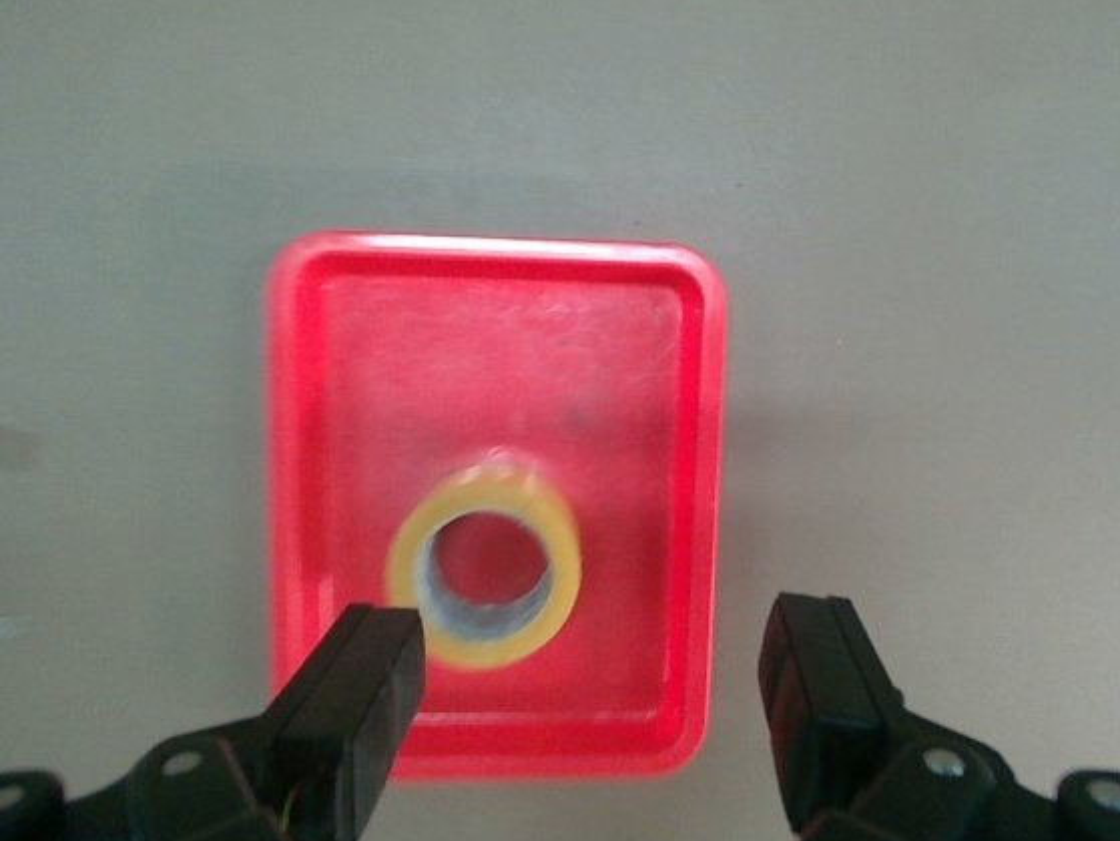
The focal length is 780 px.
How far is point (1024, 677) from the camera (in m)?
0.532
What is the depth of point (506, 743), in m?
0.492
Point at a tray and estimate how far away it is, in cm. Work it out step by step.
Location: (324, 388)
Endpoints: (480, 780), (499, 238)
Size in pixels = √((499 - 480)² + (780 - 238)²) = 542 px
Actual size ≈ 33.2 cm
Distance from the camera = focal length × actual size / size in pixels = 780 × 33.2 / 542 = 47.8 cm
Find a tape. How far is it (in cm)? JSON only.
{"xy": [571, 577], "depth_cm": 46.3}
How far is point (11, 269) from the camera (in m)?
0.453
